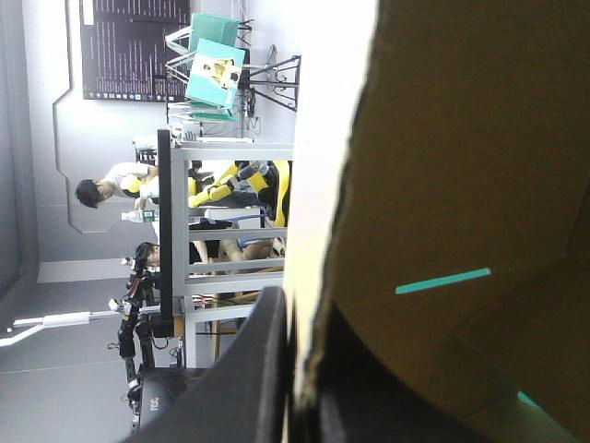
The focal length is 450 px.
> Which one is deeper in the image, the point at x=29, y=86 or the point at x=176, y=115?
the point at x=29, y=86
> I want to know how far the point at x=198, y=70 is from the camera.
3.32 m
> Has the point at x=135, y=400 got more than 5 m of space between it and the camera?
no
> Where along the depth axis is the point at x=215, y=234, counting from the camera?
2.96 m
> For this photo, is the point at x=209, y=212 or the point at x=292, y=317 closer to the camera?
the point at x=292, y=317
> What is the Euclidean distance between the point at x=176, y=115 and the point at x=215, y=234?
1.08 m
